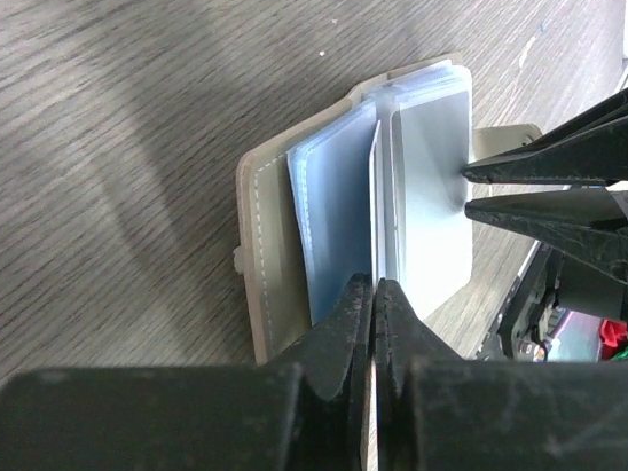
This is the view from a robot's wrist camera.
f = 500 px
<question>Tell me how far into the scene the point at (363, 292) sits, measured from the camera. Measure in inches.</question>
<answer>4.8</answer>
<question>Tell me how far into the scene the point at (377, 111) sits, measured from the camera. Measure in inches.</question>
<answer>6.1</answer>
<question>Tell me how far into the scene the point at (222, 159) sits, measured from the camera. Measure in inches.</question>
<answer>5.4</answer>
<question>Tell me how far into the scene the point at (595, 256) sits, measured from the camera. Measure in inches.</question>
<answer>5.8</answer>
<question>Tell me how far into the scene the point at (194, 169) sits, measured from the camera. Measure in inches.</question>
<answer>5.2</answer>
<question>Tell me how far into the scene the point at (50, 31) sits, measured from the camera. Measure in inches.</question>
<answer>4.0</answer>
